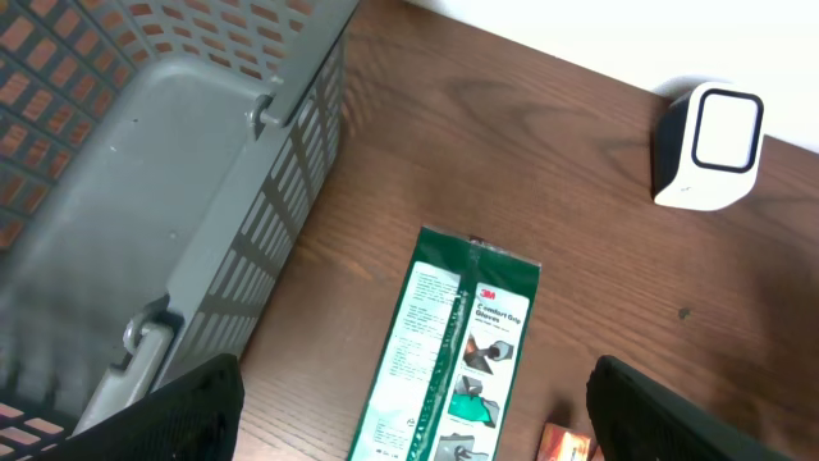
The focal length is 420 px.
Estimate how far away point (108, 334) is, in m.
0.384
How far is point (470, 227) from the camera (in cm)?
46.6
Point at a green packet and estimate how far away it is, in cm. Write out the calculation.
Position in the image: (437, 407)
Edge pixels: (385, 342), (513, 378)
Size in pixels = sqrt((513 - 385)^2 + (378 - 342)^2) = 133 px
Physical size: about 13.5 cm
Depth = focal length * physical size / size in pixels = 420 * 13.5 / 133 = 42.6 cm
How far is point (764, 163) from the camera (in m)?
0.523
